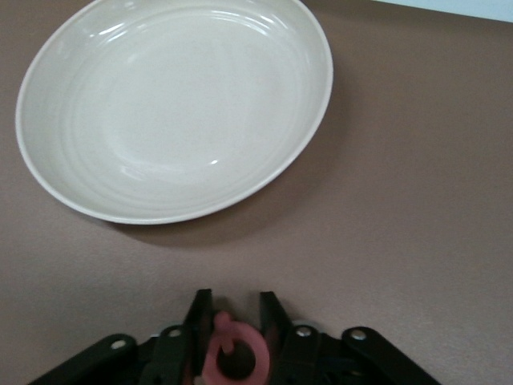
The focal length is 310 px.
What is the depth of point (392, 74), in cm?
21.1
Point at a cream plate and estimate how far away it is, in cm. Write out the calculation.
Location: (163, 108)
Endpoints: (17, 111), (324, 111)
Size in pixels = 324 − 17 = 307 px
Actual size ≈ 18.9 cm
Distance from the camera = focal length × actual size / size in pixels = 310 × 18.9 / 307 = 19.1 cm
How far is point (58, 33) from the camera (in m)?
0.209
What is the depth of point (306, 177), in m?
0.185
